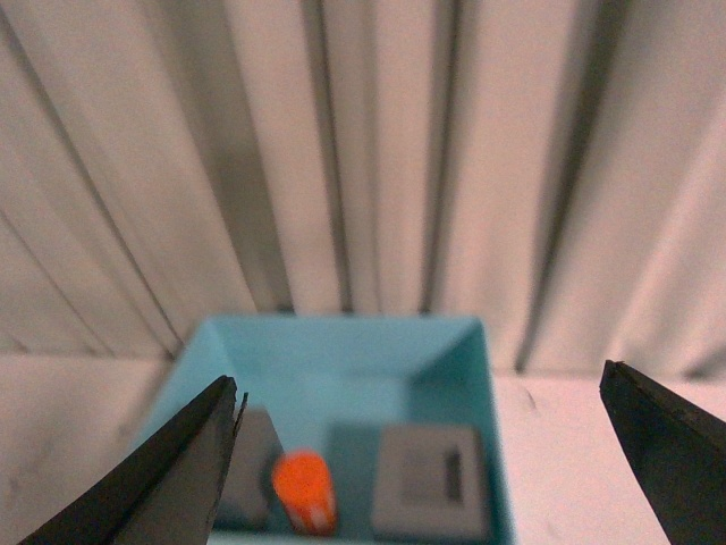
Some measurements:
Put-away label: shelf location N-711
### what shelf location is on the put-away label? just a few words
Shelf location N-711

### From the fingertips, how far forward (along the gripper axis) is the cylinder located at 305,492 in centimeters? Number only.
14.1

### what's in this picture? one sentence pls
A blurry view of an open blue bin holding two grey objects and a small orange one, with pale curtains behind it and two dark gripper fingers at the edges.

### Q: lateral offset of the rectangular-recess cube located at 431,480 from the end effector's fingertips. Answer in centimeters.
right 4.5

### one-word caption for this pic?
Bin

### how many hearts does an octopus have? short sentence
An octopus has three hearts.

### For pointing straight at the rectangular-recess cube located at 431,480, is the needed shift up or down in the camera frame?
down

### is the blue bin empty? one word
No

